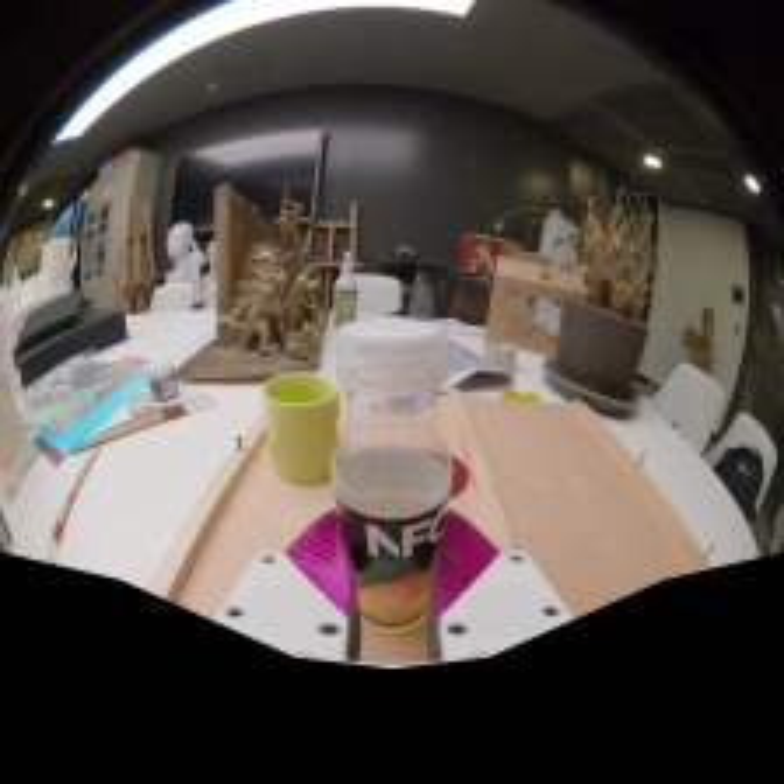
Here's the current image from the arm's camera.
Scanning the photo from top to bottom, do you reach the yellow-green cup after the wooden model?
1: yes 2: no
1
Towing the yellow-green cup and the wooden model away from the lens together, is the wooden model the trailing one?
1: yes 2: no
2
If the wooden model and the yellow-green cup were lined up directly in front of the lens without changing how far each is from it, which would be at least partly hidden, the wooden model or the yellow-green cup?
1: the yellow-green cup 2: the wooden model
2
